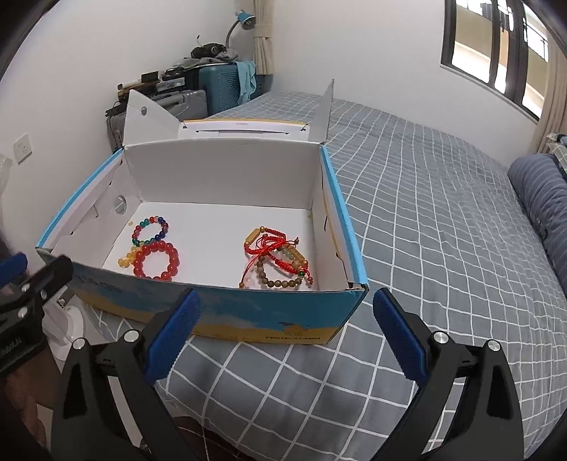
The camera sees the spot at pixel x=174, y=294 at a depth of 13.4 cm.
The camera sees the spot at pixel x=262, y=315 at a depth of 15.3 cm.
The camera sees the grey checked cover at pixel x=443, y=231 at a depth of 36.8 cm.
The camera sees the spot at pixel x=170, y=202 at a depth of 35.8 cm.
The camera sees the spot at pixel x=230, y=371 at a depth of 17.8 cm.
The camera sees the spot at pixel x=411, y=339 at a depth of 6.8 cm.
